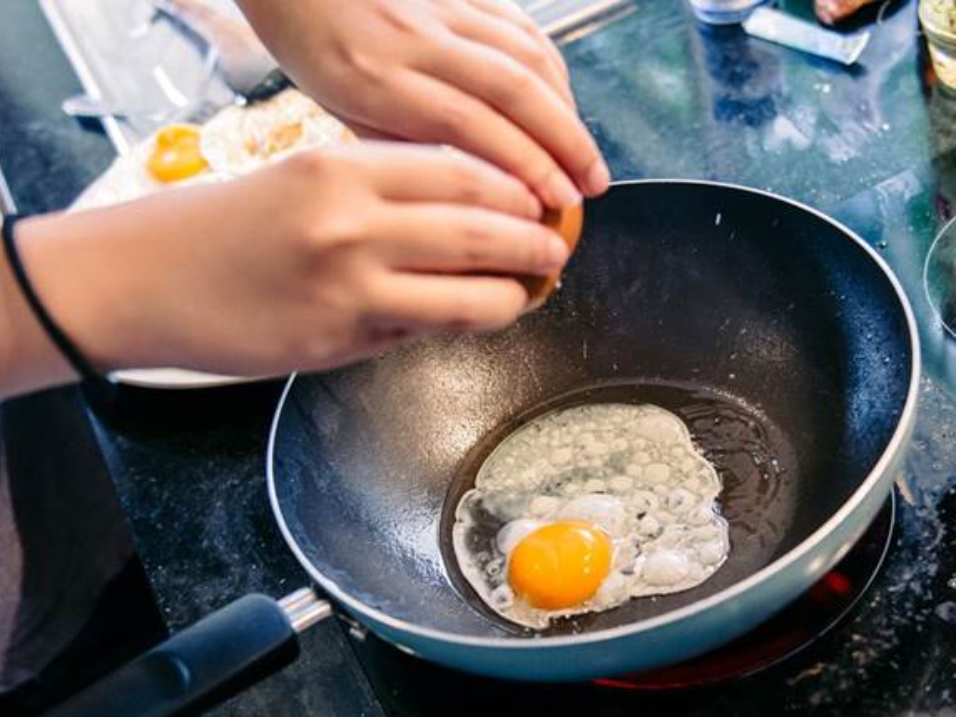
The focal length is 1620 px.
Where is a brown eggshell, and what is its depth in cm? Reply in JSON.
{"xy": [570, 236], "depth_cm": 60.7}
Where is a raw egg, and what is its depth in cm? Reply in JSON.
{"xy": [590, 515], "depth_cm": 70.0}
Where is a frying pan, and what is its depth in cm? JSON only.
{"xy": [620, 336], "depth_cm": 78.1}
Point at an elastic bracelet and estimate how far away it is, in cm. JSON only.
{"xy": [39, 305], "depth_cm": 53.0}
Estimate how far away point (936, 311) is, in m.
0.727
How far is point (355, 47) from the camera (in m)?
0.625
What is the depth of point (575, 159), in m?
0.584
